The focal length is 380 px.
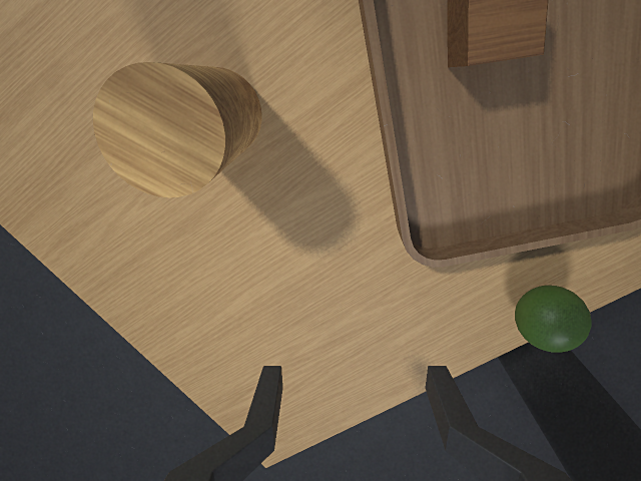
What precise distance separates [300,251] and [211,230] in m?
0.06

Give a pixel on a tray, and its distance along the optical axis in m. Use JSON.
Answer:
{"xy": [508, 130], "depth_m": 0.221}

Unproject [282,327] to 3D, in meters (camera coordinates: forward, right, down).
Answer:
(0.283, -0.028, 0.064)

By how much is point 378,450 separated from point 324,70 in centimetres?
139.8

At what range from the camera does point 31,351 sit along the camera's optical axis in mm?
1181

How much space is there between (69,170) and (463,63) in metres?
0.24

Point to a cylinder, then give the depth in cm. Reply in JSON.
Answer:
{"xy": [174, 124], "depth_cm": 14.2}

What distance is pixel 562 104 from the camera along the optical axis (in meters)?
0.21

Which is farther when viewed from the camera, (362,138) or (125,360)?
(125,360)

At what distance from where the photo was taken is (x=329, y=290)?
26.9 cm

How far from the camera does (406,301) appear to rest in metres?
0.27

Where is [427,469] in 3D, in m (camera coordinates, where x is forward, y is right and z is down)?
(1.358, 0.380, 0.815)

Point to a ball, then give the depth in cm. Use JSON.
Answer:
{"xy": [553, 319], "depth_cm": 23.1}

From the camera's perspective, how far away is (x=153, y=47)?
0.690 ft

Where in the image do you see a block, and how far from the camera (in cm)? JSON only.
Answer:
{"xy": [495, 30], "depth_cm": 17.1}

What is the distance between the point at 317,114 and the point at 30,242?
0.695ft

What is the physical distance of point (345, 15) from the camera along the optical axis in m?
0.20

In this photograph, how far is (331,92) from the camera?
0.22 metres

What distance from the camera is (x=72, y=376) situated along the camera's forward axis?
1218 millimetres

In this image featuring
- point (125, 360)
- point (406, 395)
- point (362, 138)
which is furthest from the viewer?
point (125, 360)

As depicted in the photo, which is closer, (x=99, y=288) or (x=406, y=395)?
(x=99, y=288)
